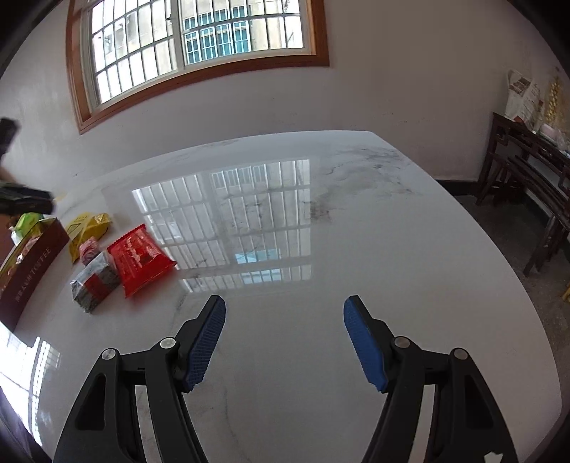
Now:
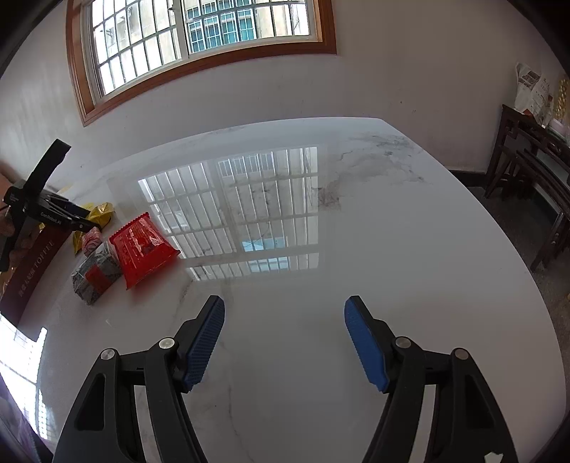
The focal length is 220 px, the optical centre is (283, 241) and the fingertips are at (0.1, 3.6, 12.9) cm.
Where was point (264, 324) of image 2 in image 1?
[258, 332]
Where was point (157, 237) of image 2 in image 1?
[154, 248]
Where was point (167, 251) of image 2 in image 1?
[164, 262]
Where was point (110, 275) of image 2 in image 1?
[109, 284]
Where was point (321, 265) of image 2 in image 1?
[314, 276]
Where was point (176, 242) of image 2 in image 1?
[169, 253]
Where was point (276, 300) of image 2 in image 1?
[269, 310]
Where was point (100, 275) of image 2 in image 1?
[98, 283]
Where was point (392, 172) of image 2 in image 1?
[381, 185]
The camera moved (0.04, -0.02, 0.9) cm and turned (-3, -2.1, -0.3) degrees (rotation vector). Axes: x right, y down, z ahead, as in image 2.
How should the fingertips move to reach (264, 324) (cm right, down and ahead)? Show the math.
In image 1: (258, 332)
Lens distortion: small
With the camera's turn undone = (258, 332) rotated by (3, 2.1, 0.3) degrees = (266, 318)
Disparity in y = 318 - 324 = -6 px, too small to triangulate
Depth by eye ≈ 13.7 cm
Right of the camera ≈ -1.3 cm
Down from the camera ≈ 5.5 cm
Offset = (right, down, depth) - fingertips = (-1.3, 5.5, 13.7) - (0.1, 3.6, 12.9) = (-1.4, 1.9, 0.8) cm
Would closing now pinch that exact spot? no
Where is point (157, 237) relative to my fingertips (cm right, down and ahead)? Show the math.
In image 1: (154, 248)
Lens distortion: too large to triangulate
Depth by eye ≈ 19.2 cm
Right of the camera ≈ -12.5 cm
Down from the camera ≈ -0.5 cm
Offset = (right, down, depth) - fingertips = (-12.5, -0.5, 19.2) - (0.1, 3.6, 12.9) = (-12.6, -4.1, 6.3) cm
Would closing now pinch that exact spot? no
